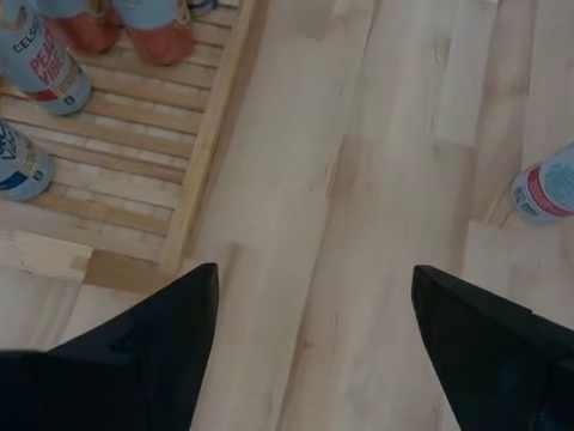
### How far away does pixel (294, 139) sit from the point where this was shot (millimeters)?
Somewhere near 401 millimeters.

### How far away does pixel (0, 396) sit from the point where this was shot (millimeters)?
Somewhere near 36 millimeters.

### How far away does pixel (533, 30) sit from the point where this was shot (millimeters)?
Somewhere near 444 millimeters.

